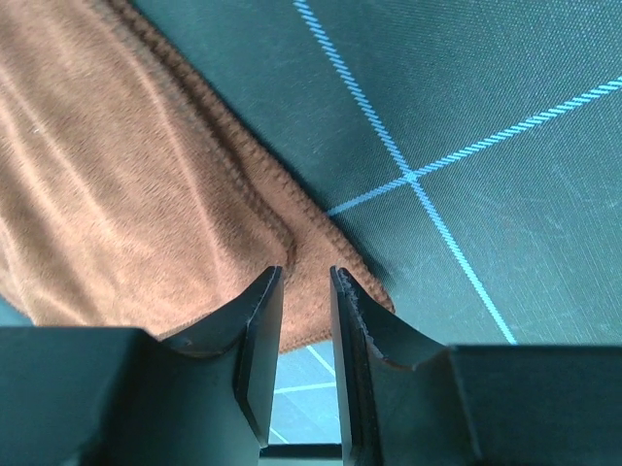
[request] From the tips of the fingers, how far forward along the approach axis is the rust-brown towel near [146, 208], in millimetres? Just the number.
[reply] 39
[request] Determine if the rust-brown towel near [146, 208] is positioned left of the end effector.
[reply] yes
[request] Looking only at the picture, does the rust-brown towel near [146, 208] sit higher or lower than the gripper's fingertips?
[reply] higher
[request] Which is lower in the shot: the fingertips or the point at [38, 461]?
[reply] the point at [38, 461]
